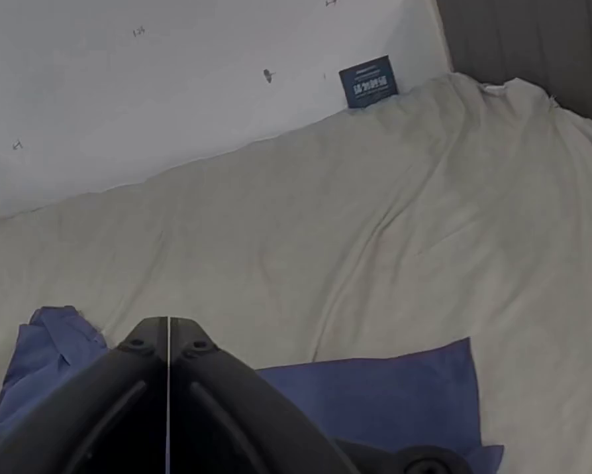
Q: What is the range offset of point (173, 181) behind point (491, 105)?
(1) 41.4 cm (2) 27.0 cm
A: 2
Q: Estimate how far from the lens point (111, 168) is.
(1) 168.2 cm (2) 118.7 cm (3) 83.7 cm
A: 2
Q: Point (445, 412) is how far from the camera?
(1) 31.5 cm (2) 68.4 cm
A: 1
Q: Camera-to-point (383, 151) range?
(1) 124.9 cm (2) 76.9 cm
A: 2
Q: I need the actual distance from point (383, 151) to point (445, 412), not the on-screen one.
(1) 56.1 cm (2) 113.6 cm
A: 1
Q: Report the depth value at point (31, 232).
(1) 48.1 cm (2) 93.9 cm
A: 2
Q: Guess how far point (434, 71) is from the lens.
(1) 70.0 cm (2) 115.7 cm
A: 2
